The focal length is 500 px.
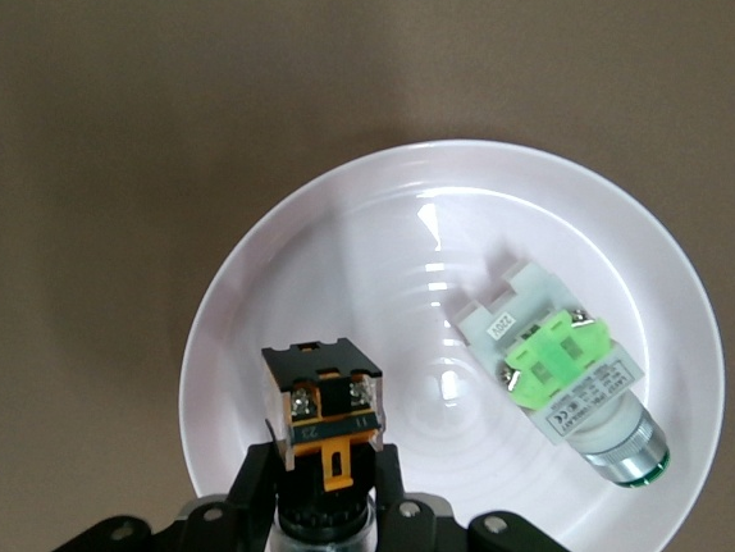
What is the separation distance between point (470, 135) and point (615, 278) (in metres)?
0.070

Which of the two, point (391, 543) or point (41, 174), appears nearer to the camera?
point (391, 543)

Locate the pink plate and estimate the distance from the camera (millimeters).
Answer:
[327, 250], 169 millimeters

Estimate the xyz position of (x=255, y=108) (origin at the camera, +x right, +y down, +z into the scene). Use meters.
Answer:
(-0.037, -0.056, 0.165)

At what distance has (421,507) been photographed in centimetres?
11.6

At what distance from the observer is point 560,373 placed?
154 mm

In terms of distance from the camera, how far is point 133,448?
183 mm

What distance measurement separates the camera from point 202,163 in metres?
0.168

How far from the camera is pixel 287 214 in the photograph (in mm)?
157

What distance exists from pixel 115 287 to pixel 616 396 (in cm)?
17.2

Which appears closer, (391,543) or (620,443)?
(391,543)

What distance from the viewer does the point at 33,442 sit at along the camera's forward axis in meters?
0.181

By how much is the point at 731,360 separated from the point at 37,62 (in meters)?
0.266

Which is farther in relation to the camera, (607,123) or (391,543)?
(607,123)

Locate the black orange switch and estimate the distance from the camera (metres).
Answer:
(323, 415), 0.129 metres

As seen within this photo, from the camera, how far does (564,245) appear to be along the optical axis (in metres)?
0.171

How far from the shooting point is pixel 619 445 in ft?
0.524

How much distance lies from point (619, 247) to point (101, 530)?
168mm

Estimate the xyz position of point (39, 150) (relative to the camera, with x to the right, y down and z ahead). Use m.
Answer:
(-0.111, -0.043, 0.165)
